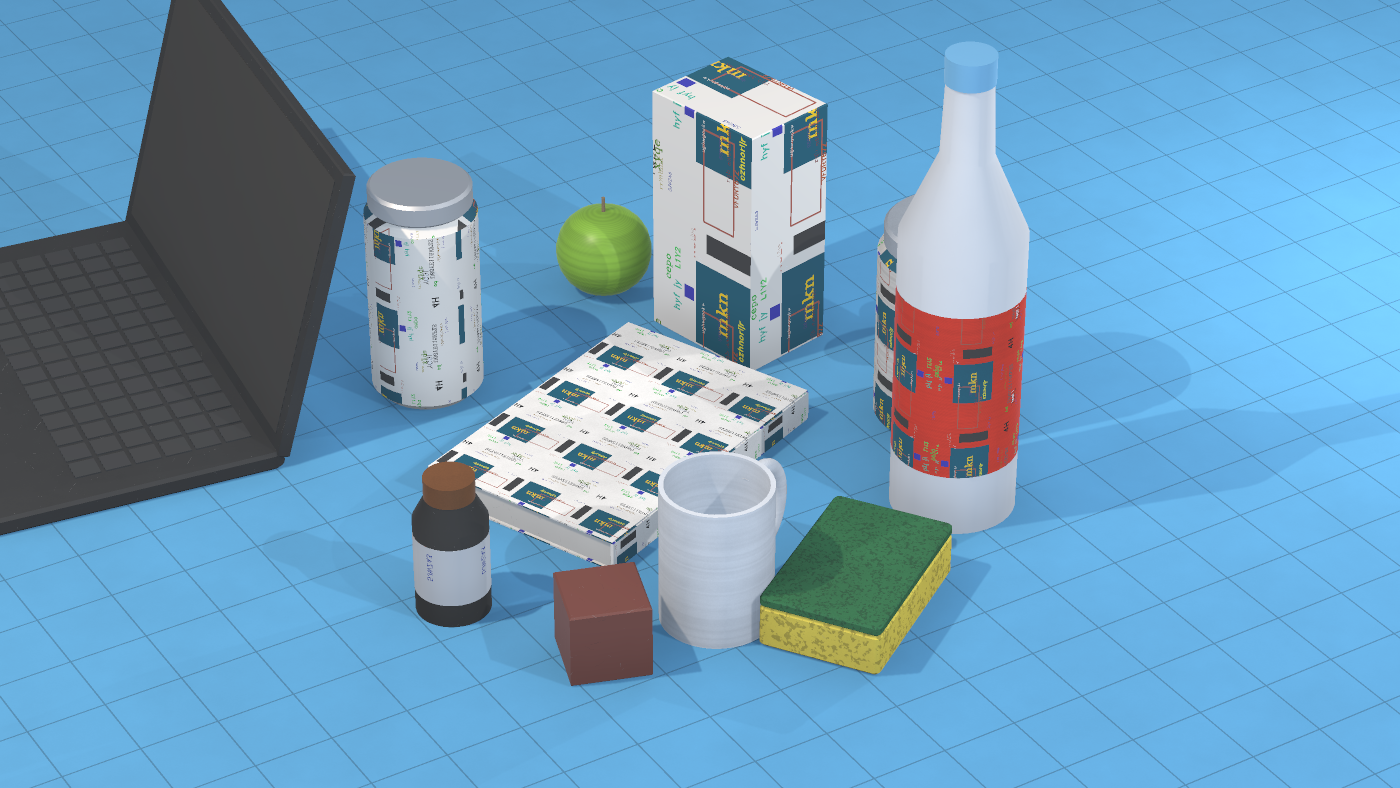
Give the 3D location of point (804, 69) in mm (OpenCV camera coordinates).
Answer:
(76, -235, 2773)

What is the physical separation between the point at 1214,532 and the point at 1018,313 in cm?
18.9

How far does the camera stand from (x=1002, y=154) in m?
2.668

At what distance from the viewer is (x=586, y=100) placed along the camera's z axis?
2733mm

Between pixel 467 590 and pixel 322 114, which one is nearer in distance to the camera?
pixel 467 590

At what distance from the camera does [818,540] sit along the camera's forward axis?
2.215 metres

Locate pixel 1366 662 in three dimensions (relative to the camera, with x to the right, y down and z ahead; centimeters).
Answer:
(37.8, 15.2, 217.3)

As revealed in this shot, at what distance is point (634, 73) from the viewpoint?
2.768 metres

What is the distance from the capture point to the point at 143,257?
2525 millimetres

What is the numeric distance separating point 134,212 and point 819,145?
0.481 metres

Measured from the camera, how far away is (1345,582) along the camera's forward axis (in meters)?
2.238

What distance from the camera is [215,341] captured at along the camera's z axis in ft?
7.942

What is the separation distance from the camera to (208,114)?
7.995ft

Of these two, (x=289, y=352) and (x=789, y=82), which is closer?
(x=289, y=352)

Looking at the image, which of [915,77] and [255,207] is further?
[915,77]

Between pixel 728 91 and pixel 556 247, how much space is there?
181 millimetres

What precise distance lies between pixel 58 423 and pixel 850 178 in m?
0.596
